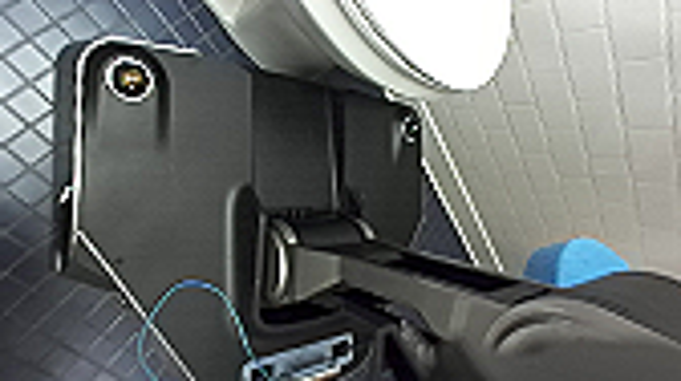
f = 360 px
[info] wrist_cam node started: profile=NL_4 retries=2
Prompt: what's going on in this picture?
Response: a chunky black device with a thin blue wire fills the middle of the view, with a smooth rounded white object above it, dark blue tiles on the left, pale tiles on the right and something bright blue near the right side.

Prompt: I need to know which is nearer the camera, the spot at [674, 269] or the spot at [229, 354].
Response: the spot at [229, 354]

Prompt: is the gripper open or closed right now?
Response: you can't tell from this view, since no fingers or jaws can be clearly made out.

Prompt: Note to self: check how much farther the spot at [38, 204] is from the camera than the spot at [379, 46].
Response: 5.7 in

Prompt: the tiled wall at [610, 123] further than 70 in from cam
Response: nope

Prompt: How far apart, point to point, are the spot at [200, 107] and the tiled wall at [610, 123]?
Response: 32.6 in

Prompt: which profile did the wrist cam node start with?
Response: NL_4

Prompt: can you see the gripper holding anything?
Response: no, nothing can be clearly seen in its grip.

